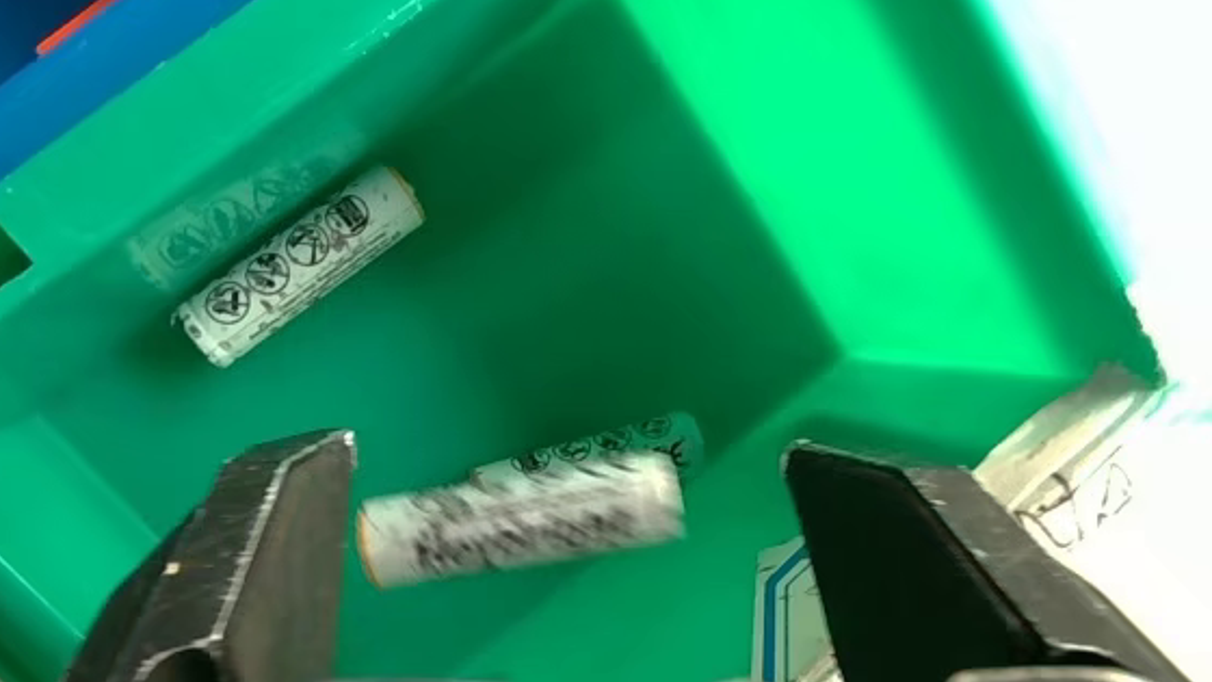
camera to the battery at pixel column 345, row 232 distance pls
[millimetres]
roughly 180 mm
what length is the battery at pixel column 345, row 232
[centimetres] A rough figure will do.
roughly 5 cm
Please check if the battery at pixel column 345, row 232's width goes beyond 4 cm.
nope
